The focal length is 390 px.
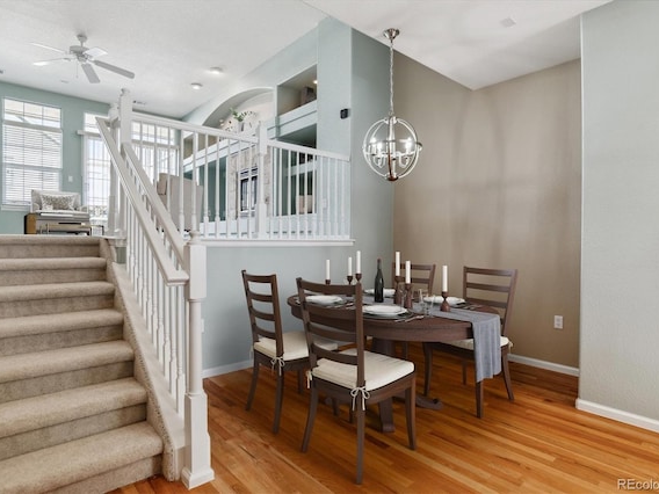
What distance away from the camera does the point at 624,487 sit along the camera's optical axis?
1868 mm

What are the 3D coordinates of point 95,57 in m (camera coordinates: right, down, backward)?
(-3.14, -2.55, -5.13)

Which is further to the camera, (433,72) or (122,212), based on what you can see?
(433,72)

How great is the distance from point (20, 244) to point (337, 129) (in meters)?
3.26

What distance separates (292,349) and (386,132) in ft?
10.4

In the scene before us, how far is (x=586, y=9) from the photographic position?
9.02 feet

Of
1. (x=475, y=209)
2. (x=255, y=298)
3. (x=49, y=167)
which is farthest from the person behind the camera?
(x=49, y=167)

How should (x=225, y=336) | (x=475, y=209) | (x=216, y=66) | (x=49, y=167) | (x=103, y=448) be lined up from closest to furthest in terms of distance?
(x=103, y=448)
(x=225, y=336)
(x=475, y=209)
(x=216, y=66)
(x=49, y=167)

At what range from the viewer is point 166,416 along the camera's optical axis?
6.34 feet

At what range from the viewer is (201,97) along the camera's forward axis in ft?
24.9

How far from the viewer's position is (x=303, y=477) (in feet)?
6.29

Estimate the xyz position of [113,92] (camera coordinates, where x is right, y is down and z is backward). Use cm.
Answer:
(-416, -298, -734)

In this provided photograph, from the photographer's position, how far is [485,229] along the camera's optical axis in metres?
4.09

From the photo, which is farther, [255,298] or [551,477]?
[255,298]

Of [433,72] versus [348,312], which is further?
[433,72]

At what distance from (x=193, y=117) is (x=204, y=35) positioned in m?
3.33

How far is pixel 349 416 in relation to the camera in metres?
2.55

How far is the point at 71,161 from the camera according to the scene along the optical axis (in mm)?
7549

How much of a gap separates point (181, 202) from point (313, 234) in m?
1.45

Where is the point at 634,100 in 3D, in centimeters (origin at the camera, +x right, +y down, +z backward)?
(199, -96, -257)

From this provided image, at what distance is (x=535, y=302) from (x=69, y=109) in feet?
28.6

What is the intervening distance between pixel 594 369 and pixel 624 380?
0.17 metres

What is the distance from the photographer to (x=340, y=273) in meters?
4.39
